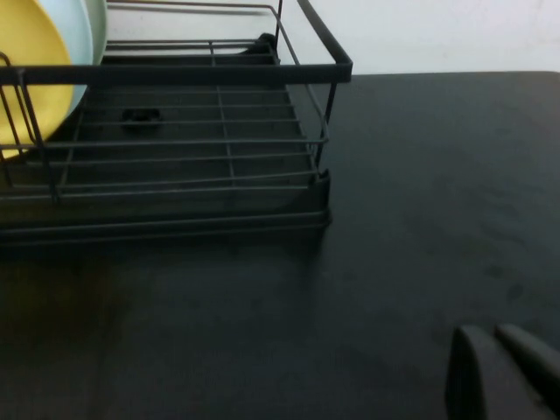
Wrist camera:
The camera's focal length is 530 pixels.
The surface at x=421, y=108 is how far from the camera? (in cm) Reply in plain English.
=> The depth of the surface at x=421, y=108 is 57.6 centimeters.
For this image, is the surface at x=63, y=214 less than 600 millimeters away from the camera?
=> yes
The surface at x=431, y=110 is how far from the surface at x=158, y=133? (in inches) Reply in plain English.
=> distance from the surface at x=158, y=133 to the surface at x=431, y=110 is roughly 11.5 inches
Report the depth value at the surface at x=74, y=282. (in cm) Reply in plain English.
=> The depth of the surface at x=74, y=282 is 34.7 centimeters.
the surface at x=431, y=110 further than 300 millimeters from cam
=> yes
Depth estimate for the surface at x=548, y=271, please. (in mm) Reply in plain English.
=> The estimated depth of the surface at x=548, y=271 from the camera is 396 millimeters.
